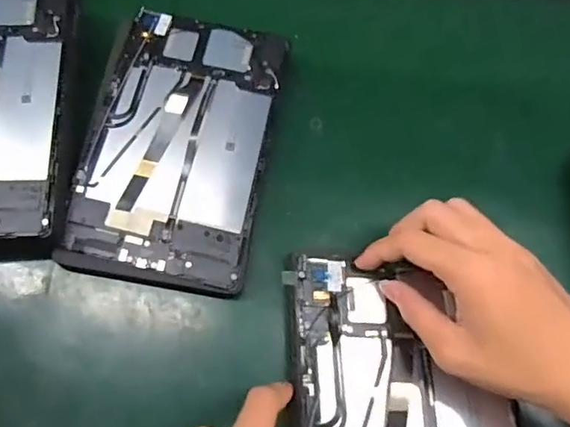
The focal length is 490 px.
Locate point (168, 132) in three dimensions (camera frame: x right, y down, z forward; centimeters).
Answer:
(-10.1, -7.0, 41.2)

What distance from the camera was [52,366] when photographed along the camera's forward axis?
380mm

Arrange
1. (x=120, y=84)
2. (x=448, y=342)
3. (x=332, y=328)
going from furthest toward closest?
(x=120, y=84) → (x=332, y=328) → (x=448, y=342)

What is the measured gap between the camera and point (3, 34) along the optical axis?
15.34 inches

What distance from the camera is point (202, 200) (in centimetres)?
40.0

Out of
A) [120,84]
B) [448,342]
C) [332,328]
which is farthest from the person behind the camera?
[120,84]

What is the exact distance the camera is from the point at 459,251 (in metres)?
0.346

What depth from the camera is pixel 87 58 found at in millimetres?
409

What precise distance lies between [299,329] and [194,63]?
248mm

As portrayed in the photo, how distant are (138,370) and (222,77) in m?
0.261

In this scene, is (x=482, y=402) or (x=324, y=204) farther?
(x=324, y=204)

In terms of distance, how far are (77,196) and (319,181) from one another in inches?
8.26

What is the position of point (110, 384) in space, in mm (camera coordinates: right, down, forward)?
(-138, 135, 383)

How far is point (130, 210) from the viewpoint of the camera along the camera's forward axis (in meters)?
0.389

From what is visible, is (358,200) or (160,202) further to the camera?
(358,200)

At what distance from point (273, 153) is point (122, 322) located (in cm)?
19.2

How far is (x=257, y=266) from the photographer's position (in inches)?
16.40

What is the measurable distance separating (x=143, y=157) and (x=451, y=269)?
24.6cm

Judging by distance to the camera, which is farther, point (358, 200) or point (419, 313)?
point (358, 200)

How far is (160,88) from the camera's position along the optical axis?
42.6 centimetres

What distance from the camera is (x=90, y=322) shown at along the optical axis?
15.32 inches

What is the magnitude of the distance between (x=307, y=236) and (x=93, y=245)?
17.7cm

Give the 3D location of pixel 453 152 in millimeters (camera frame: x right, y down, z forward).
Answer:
(146, -56, 473)
